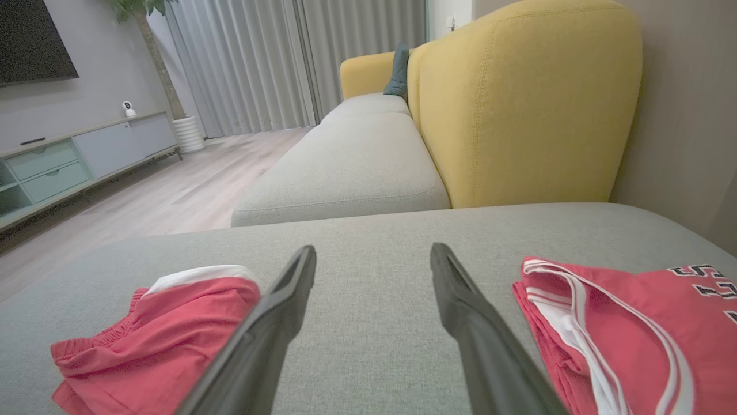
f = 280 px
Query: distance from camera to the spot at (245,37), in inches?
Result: It's about 129 inches away.
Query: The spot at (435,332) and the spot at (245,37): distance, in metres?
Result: ~4.12 metres
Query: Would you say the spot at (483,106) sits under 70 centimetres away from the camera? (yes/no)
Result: yes
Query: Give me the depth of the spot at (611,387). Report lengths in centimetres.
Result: Close to 18 centimetres.
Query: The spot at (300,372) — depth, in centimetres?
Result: That's 25 centimetres.
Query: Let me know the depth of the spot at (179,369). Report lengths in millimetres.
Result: Depth: 229 millimetres.
